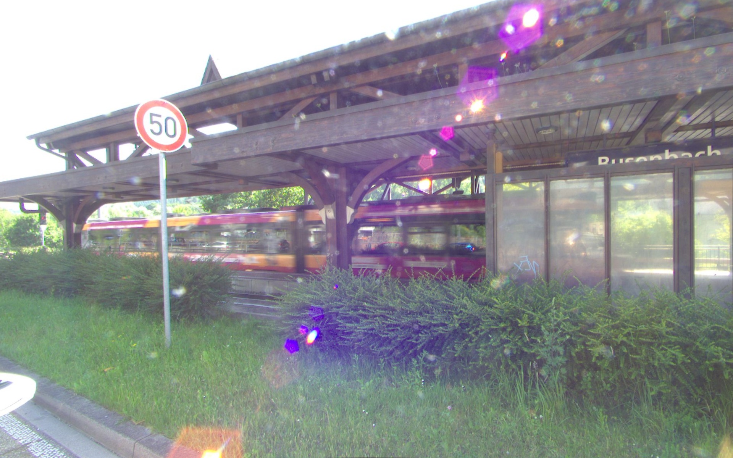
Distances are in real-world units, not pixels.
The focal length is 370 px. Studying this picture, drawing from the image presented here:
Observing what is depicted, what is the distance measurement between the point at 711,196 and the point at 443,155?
12.0 feet

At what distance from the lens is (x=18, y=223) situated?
7606cm

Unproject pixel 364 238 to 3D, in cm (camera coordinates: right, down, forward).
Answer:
(-11, 10, 1608)

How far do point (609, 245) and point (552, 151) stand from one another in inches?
97.9

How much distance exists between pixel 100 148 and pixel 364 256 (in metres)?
9.89

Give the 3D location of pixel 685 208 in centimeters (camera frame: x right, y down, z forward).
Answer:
(315, -26, 370)

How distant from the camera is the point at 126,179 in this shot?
7.79 metres

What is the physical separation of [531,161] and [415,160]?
2140 millimetres

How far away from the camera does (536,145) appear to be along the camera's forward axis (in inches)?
230

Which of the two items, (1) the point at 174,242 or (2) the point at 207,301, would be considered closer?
(2) the point at 207,301

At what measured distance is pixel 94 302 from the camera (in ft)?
24.6

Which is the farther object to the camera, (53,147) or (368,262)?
(368,262)

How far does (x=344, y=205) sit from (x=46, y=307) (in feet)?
18.7

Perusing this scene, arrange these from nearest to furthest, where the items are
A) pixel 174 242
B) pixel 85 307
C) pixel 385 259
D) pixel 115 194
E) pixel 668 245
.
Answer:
1. pixel 668 245
2. pixel 85 307
3. pixel 115 194
4. pixel 385 259
5. pixel 174 242

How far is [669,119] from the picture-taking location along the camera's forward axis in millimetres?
4395

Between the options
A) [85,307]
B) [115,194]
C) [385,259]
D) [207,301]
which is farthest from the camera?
[385,259]

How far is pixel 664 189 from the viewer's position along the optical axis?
12.5 ft

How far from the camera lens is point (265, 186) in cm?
988

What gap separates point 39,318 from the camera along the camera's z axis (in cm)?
582

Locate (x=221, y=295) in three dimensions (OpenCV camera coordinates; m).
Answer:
(-2.46, 0.97, 6.32)

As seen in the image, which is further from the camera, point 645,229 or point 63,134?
point 63,134

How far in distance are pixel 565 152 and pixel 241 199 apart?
111 feet

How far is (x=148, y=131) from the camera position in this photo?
14.1 ft
